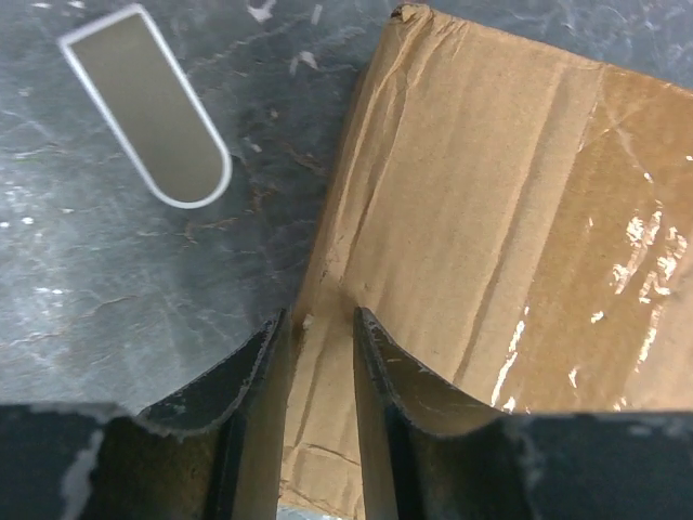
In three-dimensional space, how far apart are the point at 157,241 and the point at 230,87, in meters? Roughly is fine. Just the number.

0.07

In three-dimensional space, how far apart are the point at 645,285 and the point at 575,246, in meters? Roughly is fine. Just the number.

0.03

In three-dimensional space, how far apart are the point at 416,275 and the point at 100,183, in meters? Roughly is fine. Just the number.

0.12

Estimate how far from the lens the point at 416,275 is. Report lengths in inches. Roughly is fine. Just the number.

6

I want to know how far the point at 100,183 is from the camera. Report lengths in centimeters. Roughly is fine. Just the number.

17

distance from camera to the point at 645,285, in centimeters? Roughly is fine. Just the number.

15

